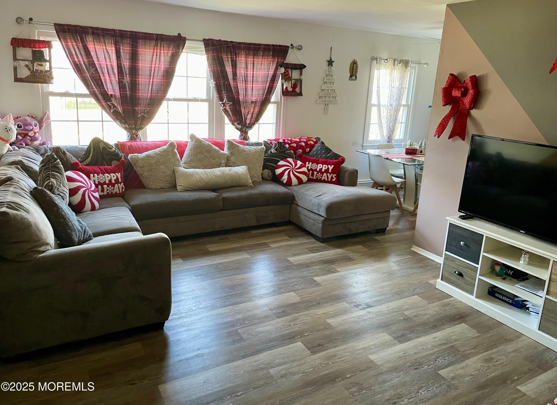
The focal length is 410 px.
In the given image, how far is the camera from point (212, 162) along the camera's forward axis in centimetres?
452

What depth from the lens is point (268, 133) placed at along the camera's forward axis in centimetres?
572

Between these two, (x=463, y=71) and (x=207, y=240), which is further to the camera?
(x=207, y=240)

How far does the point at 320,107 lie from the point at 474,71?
9.17 feet

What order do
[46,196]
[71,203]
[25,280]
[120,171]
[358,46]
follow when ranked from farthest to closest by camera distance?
[358,46] → [120,171] → [71,203] → [46,196] → [25,280]

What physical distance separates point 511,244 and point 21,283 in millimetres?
2934

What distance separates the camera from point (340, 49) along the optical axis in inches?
229

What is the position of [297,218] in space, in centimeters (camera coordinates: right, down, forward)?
(21, 17, 453)

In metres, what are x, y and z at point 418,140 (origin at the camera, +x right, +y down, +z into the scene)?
(2.43, -1.07, 7.17)

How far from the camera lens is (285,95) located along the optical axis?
553 centimetres

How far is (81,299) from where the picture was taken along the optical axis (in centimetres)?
225

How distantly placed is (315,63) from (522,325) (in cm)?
416

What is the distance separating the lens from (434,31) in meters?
5.77

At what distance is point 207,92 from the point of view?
5094 mm

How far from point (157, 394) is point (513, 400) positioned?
1.81m

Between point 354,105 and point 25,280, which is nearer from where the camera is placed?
point 25,280

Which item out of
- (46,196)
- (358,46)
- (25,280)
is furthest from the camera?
(358,46)

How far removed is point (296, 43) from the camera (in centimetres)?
545

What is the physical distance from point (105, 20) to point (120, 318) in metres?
3.33

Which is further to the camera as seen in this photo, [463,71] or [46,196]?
[463,71]

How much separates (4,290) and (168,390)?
961 millimetres

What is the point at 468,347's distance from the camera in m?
2.57

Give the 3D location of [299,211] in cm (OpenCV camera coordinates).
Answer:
(23, 10, 448)
